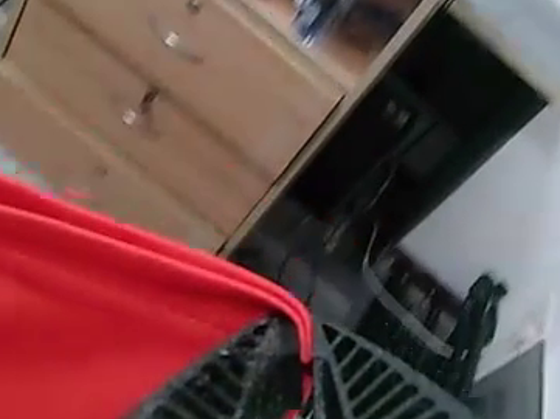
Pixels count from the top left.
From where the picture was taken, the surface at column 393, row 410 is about 10.0 cm away.
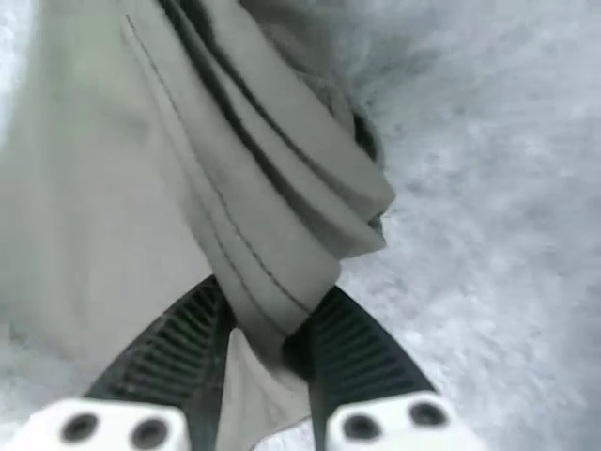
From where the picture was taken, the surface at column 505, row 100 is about 14.4 cm away.
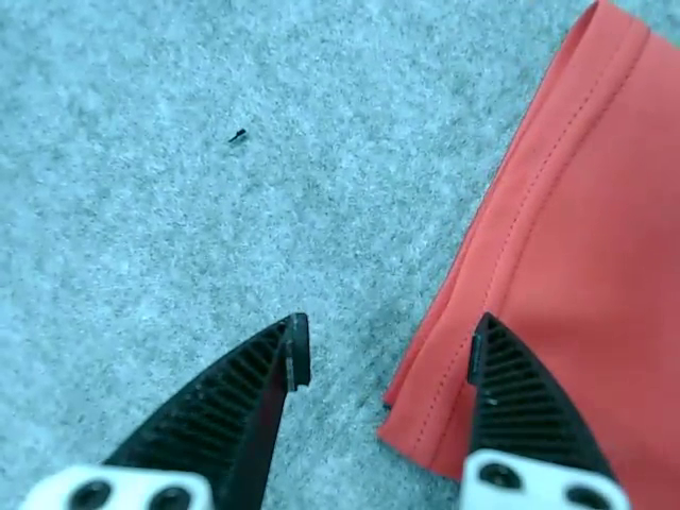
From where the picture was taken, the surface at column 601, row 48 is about 15.6 cm away.
